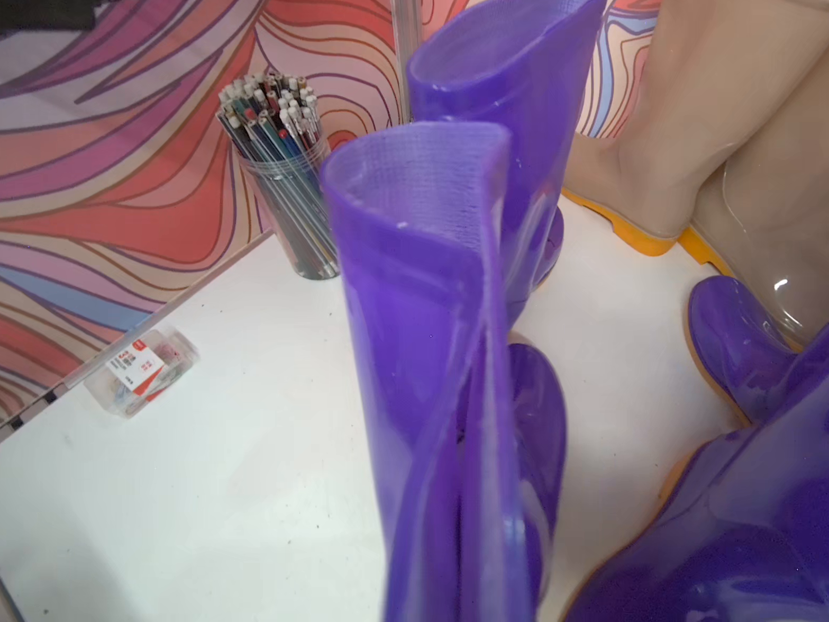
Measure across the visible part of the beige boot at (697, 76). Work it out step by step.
Real size ~ 13.5 cm
Edge pixels: (652, 40), (760, 125)
Apparent size = sqrt((760 - 652)**2 + (125 - 40)**2) = 137 px
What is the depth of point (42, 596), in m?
0.262
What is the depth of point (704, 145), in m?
0.355
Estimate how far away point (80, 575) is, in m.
0.269
